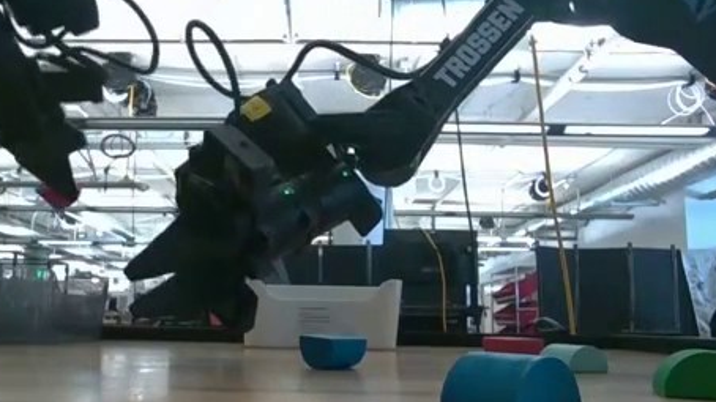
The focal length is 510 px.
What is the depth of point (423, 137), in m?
0.409
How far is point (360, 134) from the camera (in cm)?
40.6
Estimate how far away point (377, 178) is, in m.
0.443
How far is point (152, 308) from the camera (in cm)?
37.0
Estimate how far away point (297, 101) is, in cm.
44.8
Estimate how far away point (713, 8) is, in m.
0.393
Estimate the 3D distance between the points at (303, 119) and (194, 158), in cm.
12.9
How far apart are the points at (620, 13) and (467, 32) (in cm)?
13.7
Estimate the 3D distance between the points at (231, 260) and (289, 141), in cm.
11.1
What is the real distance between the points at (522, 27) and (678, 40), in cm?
12.7
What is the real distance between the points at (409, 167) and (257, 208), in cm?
15.8
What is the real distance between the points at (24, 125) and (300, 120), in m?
0.264
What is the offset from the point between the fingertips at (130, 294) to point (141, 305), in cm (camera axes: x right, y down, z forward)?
0.2, 0.9, 1.7
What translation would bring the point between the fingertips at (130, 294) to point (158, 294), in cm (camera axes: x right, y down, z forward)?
1.2, 0.2, 2.6
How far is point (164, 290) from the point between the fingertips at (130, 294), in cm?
3.4
